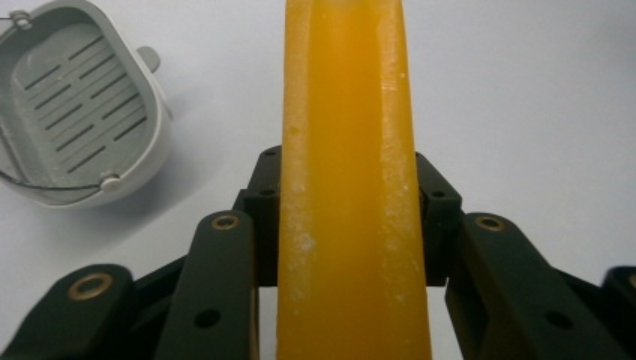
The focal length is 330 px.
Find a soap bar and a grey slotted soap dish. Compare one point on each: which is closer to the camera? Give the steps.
Soap bar: pixel (351, 285), depth ≈ 6.9 cm
Grey slotted soap dish: pixel (84, 126), depth ≈ 18.7 cm
Comparison: 6.9 < 18.7
Closer: soap bar
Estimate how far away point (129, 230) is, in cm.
20.3
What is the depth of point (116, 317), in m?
0.055
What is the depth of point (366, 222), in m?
0.073
